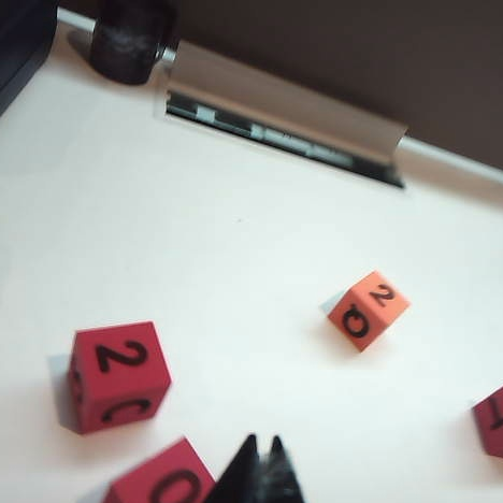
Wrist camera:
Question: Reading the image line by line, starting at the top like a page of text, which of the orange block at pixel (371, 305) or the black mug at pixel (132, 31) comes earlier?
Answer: The black mug

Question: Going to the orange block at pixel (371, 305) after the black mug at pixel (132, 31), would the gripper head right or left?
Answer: Right

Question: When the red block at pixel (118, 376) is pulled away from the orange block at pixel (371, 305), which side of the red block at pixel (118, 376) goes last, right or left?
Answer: Right

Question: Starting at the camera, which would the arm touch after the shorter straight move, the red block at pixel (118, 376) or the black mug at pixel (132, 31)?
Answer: The red block

